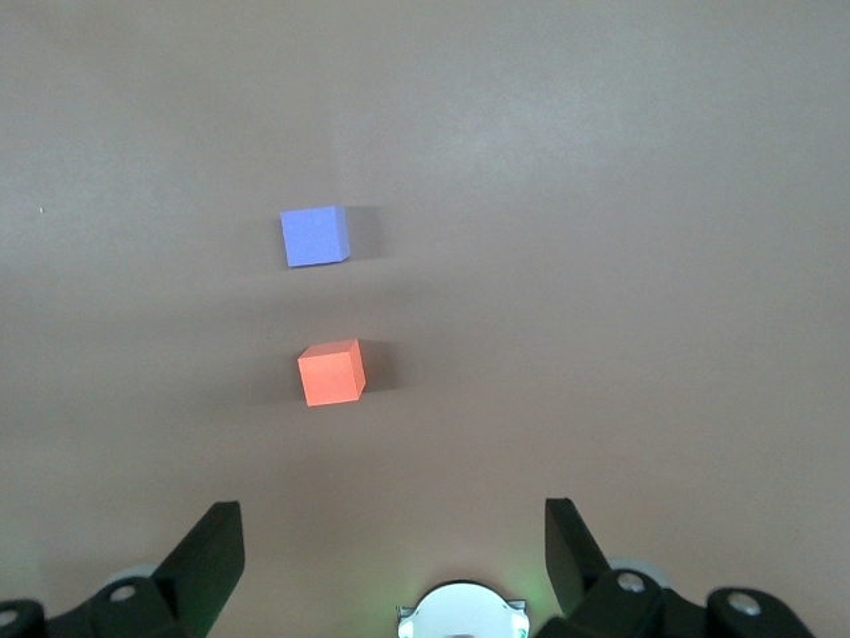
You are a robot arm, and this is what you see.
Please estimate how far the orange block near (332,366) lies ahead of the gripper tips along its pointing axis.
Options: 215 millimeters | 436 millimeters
436 millimeters
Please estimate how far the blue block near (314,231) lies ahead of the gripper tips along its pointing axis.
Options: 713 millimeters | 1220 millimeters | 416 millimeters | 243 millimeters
416 millimeters
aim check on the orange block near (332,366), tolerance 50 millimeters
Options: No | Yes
No
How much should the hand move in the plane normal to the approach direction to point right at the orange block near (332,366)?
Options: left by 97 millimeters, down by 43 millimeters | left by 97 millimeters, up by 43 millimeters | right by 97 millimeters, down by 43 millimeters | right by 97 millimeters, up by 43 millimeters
left by 97 millimeters, down by 43 millimeters
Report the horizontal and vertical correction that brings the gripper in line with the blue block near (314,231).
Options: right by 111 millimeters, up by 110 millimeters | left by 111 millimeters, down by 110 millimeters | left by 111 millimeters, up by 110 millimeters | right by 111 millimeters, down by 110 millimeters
left by 111 millimeters, up by 110 millimeters
